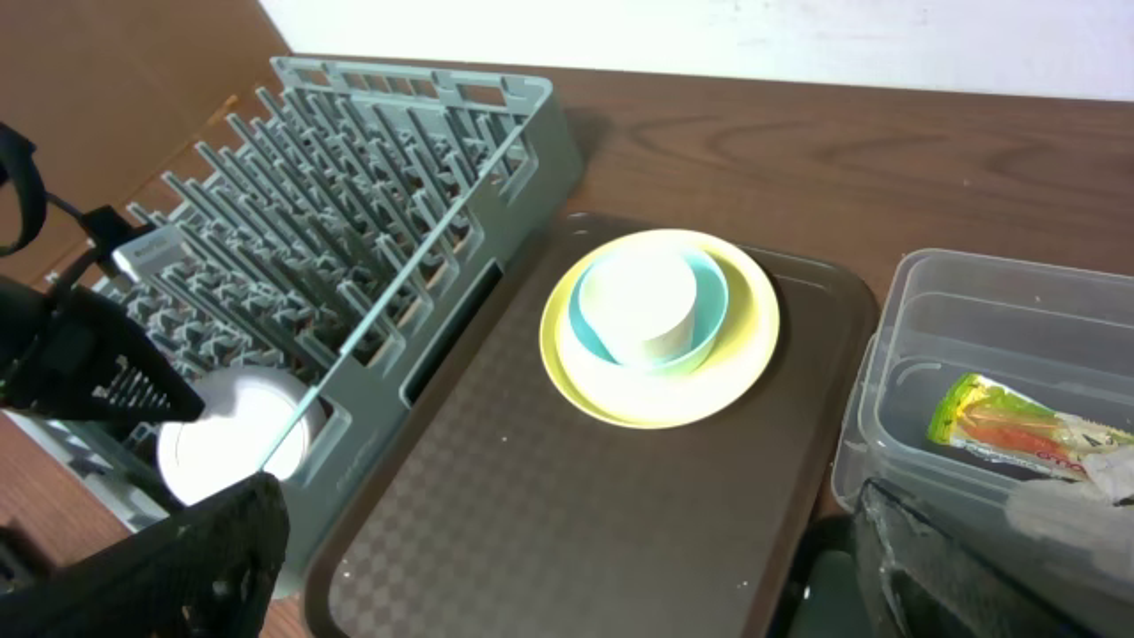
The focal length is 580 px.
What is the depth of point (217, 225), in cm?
65.3
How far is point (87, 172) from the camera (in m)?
0.788
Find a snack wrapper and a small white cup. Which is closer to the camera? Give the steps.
Snack wrapper: at (998, 424), depth ≈ 33.3 cm
Small white cup: at (640, 282), depth ≈ 38.1 cm
Compare the depths: 33.3 < 38.1
Closer: snack wrapper
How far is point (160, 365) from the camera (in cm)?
35.2
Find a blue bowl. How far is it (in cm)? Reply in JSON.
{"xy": [711, 307], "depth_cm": 40.5}
